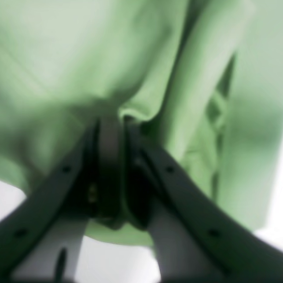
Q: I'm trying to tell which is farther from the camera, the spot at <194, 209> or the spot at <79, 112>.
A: spot at <79, 112>
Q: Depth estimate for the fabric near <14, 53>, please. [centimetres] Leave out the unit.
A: 12.9
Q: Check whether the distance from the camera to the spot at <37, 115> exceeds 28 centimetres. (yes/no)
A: No.
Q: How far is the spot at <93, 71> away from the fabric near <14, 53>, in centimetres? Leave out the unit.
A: 4.5
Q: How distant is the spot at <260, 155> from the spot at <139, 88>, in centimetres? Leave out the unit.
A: 9.1
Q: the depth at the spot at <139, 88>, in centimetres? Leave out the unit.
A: 12.8
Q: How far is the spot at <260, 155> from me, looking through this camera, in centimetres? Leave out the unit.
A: 16.1
